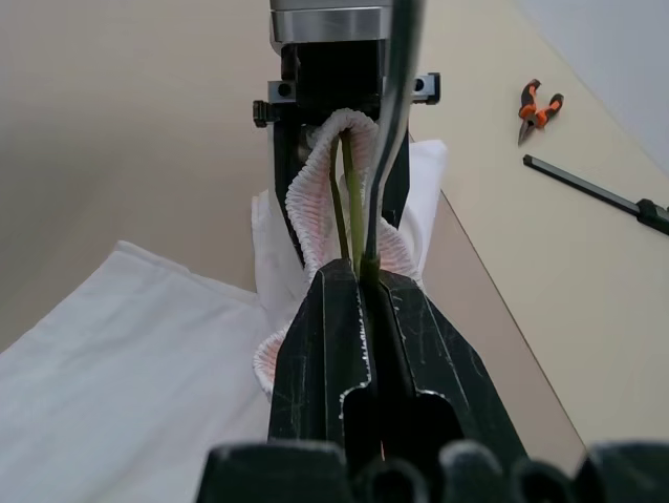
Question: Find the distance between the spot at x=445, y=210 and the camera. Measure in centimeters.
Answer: 40.6

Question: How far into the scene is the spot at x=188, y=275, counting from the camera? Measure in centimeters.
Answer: 28.4

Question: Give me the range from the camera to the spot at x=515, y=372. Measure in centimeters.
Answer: 33.1

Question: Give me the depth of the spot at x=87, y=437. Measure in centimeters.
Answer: 22.1

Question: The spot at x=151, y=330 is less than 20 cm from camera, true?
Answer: No

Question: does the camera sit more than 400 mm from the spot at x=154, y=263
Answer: No

